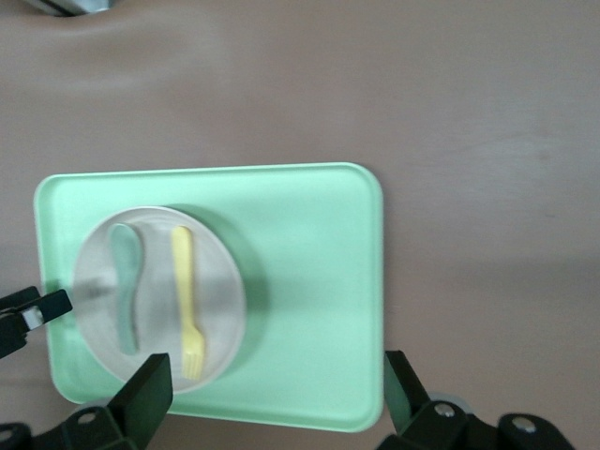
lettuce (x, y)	not in the image
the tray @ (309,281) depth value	36.1 centimetres
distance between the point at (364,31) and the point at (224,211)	21.7 centimetres
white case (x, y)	no white case in this image
